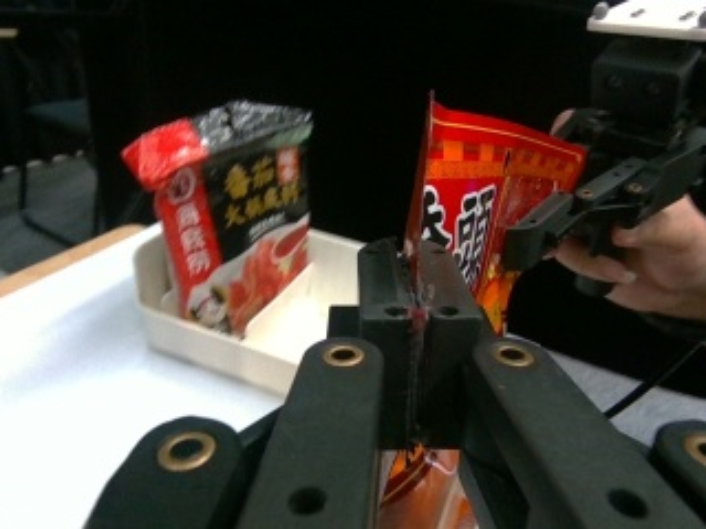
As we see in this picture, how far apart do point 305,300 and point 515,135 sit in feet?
1.12

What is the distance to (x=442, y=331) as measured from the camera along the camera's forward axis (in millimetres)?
75

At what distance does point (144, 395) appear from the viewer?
0.39m

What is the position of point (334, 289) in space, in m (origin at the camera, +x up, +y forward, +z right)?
(-0.026, 0.482, -0.019)

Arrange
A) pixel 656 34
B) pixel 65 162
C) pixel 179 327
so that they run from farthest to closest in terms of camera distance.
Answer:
pixel 65 162 → pixel 179 327 → pixel 656 34

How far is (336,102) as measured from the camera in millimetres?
1160

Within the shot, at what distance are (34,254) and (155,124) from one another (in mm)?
689

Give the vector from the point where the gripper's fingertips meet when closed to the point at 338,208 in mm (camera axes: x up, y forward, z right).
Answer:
(156, 1159, -48)

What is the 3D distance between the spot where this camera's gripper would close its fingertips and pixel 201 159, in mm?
269

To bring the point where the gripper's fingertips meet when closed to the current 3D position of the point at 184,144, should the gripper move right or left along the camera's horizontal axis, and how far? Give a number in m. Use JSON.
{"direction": "left", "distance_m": 0.128}

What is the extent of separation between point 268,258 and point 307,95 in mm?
872

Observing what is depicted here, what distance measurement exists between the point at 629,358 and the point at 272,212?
116.3 centimetres

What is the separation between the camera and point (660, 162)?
23.0cm

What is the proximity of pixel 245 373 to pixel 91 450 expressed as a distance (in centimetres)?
12.1

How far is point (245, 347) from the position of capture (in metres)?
0.38

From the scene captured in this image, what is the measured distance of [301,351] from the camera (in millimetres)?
449

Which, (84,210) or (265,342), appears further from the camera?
(84,210)

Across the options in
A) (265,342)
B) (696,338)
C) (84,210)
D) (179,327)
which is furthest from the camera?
(84,210)

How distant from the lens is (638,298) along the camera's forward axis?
0.31m

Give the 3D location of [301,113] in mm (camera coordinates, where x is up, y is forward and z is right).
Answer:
(128, 406, -44)

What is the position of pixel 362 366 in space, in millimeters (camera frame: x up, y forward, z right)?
(-15, 68, 1)

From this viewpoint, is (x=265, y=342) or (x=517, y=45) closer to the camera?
(x=265, y=342)

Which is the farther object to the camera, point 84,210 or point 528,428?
point 84,210

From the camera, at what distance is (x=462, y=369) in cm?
7.6

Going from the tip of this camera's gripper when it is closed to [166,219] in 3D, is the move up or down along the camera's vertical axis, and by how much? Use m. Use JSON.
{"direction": "up", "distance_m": 0.041}

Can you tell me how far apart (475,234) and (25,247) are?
191.0 centimetres

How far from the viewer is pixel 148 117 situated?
4.482 feet
